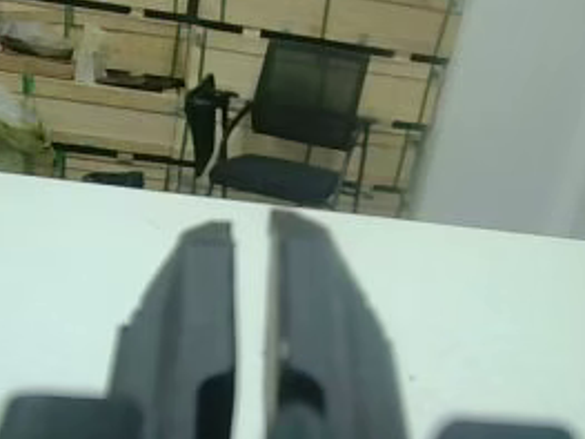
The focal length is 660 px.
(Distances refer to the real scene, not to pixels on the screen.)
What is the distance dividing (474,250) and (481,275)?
74 mm

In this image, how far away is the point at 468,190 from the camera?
9.918 feet

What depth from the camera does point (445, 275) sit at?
581 mm

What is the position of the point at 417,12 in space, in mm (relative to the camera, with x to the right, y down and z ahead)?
(550, -914, 3075)

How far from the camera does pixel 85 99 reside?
2.84 meters

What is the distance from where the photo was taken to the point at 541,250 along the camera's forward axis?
70.1 cm

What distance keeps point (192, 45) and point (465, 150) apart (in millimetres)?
1327

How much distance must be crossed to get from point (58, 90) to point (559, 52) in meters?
2.10

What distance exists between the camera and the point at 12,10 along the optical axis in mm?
3175

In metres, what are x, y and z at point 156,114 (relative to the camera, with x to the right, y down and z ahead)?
(-0.589, -0.450, 2.871)

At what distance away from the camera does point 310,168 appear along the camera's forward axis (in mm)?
2646

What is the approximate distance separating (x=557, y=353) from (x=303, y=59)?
2383mm

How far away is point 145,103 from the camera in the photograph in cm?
286.1

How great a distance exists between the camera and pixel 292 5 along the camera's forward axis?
10.069 feet

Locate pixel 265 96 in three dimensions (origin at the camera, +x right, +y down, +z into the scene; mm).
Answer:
(-112, -498, 2756)

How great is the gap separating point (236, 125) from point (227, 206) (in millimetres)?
2163

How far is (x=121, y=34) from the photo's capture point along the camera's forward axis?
10.338 ft

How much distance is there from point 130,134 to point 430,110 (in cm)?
137.5
